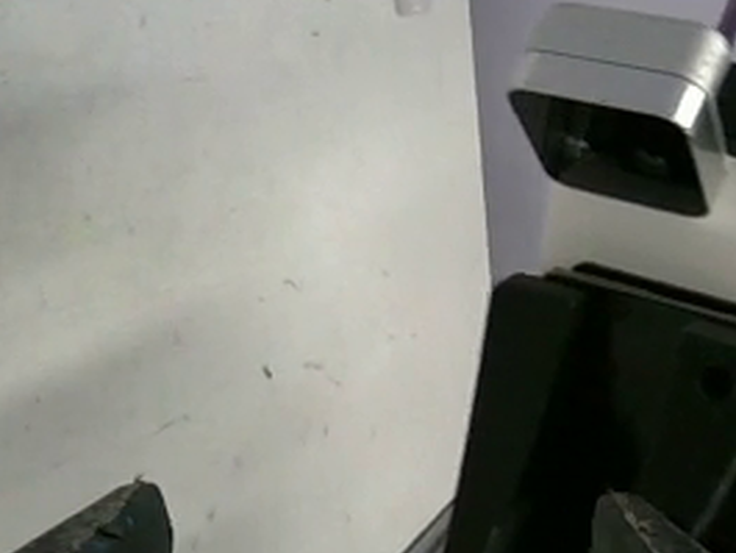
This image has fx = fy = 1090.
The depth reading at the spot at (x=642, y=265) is 10.0 in.
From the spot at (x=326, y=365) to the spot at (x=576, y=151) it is 13.1 in.
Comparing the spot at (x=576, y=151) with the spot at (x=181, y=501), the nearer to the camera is the spot at (x=576, y=151).
